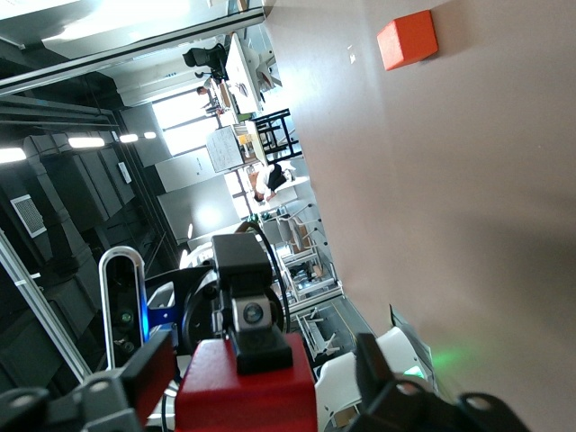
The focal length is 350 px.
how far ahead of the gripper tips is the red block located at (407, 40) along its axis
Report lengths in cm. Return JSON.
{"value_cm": 27.1}
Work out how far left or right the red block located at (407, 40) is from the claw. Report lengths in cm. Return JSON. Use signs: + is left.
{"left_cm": -15.1}
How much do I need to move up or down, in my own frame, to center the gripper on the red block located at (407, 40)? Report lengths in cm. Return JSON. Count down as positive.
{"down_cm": -23.8}
